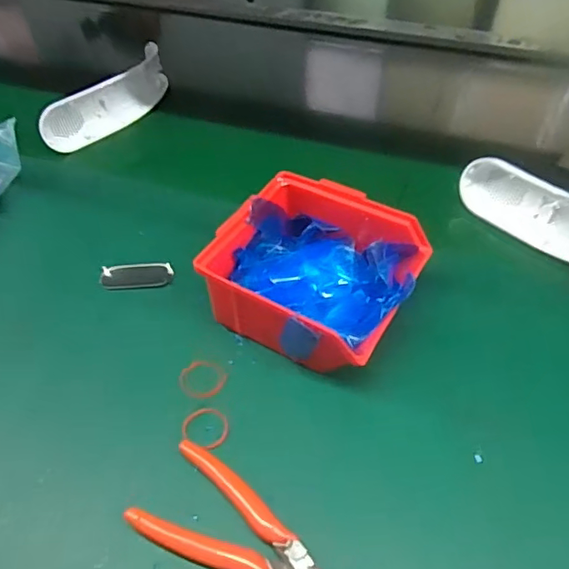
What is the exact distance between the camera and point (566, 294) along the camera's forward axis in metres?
0.420

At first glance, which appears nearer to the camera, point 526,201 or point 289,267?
point 289,267

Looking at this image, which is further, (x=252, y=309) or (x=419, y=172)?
(x=419, y=172)

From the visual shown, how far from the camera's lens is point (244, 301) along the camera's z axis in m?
0.368

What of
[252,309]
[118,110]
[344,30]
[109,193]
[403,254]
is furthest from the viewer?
[344,30]

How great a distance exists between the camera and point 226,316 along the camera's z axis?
1.308 ft

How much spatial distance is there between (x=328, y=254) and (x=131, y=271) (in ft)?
0.548

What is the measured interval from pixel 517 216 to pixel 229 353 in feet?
0.954

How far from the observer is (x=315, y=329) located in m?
0.333

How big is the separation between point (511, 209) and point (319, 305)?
219 mm

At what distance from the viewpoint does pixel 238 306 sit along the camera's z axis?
1.242 feet

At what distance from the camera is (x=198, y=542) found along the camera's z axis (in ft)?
0.994

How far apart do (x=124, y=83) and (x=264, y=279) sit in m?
0.344

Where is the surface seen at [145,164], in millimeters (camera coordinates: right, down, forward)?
(-148, -128, 573)

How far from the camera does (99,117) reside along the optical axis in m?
0.592

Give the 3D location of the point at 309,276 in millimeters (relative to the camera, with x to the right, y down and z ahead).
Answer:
(19, -6, 406)

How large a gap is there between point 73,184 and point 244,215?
24.2 centimetres

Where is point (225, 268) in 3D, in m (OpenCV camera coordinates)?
(-0.043, -0.012, 0.395)

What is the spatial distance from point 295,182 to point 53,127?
296 millimetres

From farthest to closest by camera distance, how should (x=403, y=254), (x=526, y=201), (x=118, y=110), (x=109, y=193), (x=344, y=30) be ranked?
1. (x=344, y=30)
2. (x=118, y=110)
3. (x=109, y=193)
4. (x=526, y=201)
5. (x=403, y=254)

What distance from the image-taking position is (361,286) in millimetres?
401

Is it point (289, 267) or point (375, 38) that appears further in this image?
point (375, 38)

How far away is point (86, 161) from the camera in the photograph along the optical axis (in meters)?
0.575
